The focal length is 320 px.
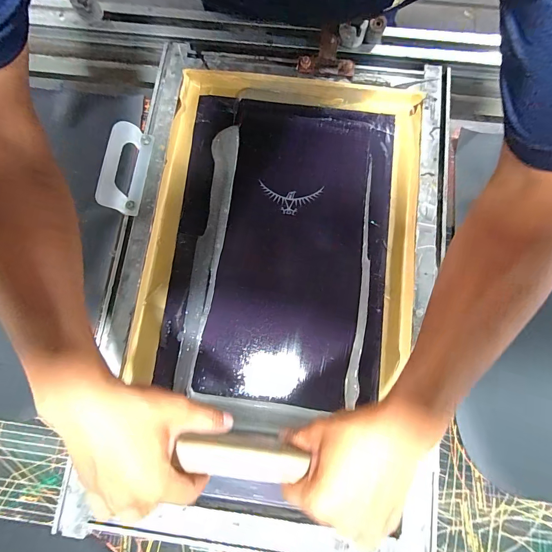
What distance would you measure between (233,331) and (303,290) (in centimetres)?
11.0

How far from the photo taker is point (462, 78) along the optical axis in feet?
1.59

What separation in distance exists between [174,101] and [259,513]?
544 mm

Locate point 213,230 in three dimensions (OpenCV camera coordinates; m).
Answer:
(-0.088, -0.066, 0.444)

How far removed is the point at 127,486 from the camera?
0.808 feet

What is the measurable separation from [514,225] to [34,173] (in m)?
0.37

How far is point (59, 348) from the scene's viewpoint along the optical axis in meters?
0.23

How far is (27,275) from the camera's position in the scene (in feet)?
0.74

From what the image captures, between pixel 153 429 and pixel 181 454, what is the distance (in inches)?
1.92

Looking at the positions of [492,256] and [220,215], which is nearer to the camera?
[492,256]

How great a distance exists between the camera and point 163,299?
0.43 m

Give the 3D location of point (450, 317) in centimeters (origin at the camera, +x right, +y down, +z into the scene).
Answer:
(13.7, 3.1, 26.0)

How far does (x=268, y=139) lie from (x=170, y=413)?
1.241 ft

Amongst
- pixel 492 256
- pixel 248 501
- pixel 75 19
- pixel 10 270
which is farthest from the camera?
pixel 75 19

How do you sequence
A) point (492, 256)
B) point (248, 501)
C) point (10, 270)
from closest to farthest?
point (10, 270)
point (492, 256)
point (248, 501)

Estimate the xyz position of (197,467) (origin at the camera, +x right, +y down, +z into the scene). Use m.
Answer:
(-0.068, 0.165, 0.286)

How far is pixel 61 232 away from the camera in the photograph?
250 mm

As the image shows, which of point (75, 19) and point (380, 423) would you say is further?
point (75, 19)

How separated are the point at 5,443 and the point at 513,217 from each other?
1.956 ft

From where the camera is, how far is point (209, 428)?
0.939 ft

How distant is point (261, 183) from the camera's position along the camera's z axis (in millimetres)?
454

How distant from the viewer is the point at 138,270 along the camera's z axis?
41.3 centimetres

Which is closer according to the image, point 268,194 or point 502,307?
point 502,307
